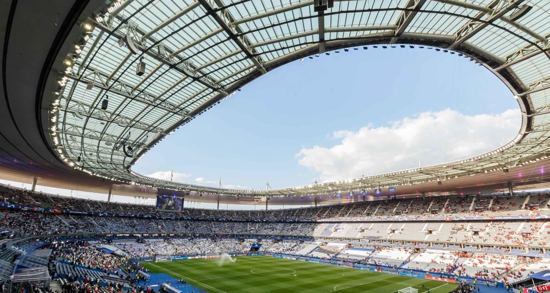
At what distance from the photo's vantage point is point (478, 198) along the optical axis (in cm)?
5434

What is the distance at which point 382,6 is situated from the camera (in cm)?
1419

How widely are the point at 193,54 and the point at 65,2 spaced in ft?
26.7

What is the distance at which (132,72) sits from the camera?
18859 millimetres

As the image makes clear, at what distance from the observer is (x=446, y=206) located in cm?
5684

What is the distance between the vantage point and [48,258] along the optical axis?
2961 centimetres

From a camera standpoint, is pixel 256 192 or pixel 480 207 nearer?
pixel 480 207

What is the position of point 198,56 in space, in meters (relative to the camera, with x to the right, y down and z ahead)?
(-4.85, -5.66, 17.91)

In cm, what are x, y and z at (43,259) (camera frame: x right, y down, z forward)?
(-2263, 1110, 2775)

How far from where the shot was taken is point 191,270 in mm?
42312

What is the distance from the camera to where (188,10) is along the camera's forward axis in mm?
13625

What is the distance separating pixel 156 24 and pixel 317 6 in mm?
8686

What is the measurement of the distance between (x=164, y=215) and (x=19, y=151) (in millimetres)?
44637

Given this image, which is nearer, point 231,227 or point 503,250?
point 503,250

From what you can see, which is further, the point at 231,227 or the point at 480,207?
the point at 231,227

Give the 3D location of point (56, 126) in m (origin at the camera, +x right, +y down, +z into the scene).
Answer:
(-17.50, -1.63, 22.67)

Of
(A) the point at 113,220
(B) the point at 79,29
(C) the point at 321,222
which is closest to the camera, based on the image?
(B) the point at 79,29

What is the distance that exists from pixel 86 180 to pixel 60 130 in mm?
31640

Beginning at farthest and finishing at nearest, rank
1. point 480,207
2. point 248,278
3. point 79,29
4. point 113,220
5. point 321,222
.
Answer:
1. point 321,222
2. point 113,220
3. point 480,207
4. point 248,278
5. point 79,29

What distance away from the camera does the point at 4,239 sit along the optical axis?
94.7 ft

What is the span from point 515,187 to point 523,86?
45139mm

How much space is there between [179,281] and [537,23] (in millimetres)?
39107

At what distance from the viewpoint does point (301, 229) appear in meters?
74.4
